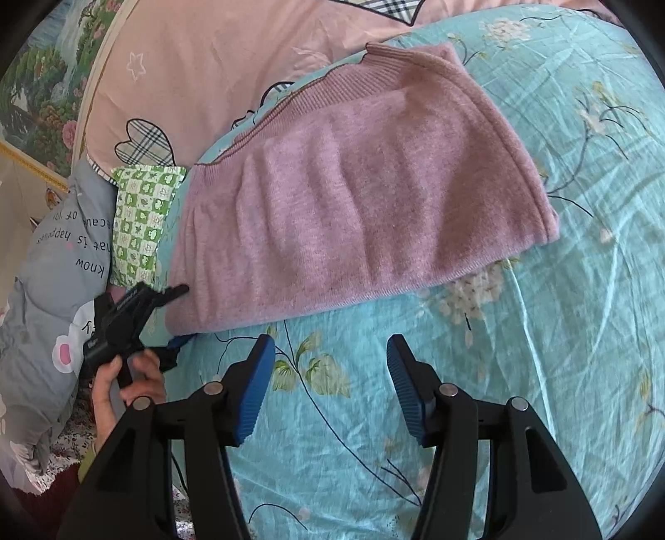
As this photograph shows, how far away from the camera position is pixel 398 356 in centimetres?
9.7

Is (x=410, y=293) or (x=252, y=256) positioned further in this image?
(x=252, y=256)

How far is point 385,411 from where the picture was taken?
0.160 metres

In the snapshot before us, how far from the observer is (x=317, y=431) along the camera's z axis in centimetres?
18.1

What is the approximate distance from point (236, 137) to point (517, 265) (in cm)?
41.4

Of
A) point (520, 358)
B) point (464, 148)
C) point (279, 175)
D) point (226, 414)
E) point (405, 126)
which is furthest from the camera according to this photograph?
point (279, 175)

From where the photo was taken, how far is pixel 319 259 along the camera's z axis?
0.206 metres

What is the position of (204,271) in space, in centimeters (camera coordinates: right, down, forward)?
(-15.8, -0.6, 29.6)

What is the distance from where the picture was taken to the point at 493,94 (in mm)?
149

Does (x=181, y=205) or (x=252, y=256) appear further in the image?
(x=181, y=205)

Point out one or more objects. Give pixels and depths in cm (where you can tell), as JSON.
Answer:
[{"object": "grey padded quilt", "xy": [45, 266]}, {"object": "green-and-white checked pillow", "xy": [143, 227], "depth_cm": 50.5}]

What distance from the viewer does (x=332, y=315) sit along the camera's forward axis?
210 mm

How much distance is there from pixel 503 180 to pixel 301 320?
0.639 ft

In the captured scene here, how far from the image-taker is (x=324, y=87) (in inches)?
9.47

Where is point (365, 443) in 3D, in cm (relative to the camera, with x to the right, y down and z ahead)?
(2.6, 12.3, 15.8)

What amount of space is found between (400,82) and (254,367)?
26.7 cm

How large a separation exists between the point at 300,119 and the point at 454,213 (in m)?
0.197

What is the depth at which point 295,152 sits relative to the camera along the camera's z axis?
0.221 meters
